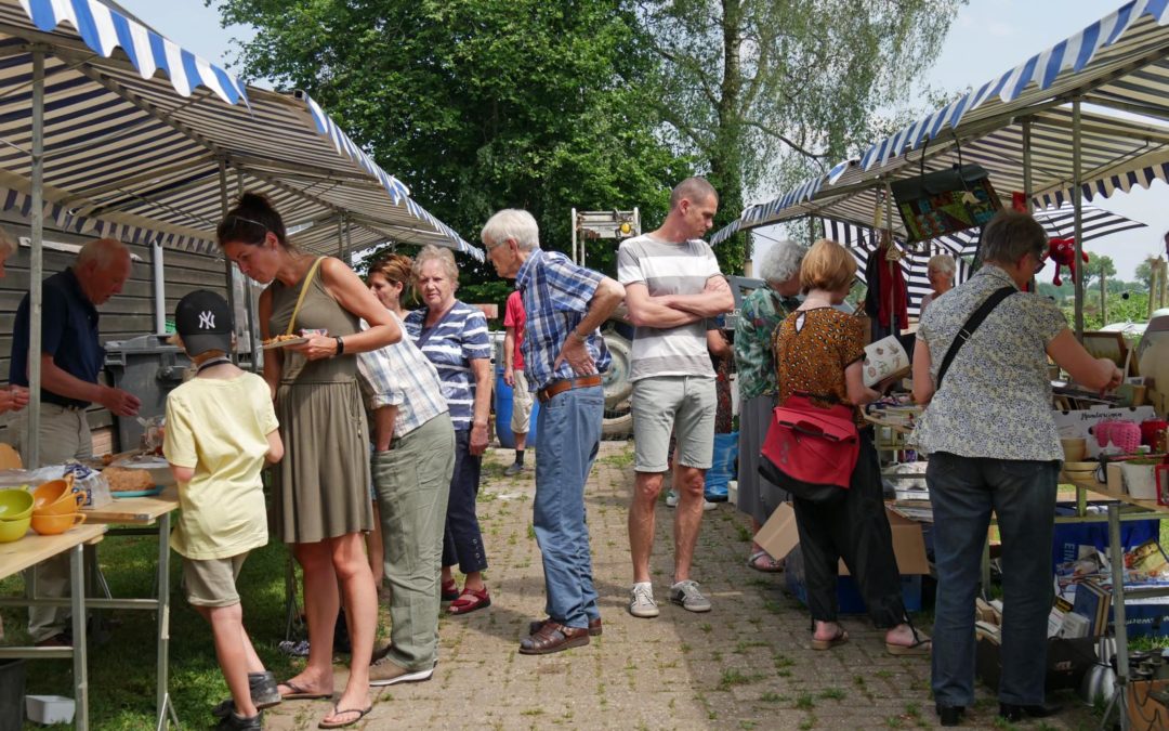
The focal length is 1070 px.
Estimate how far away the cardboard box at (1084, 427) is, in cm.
400.8
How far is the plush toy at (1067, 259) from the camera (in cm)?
553.5
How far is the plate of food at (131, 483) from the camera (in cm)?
387.8
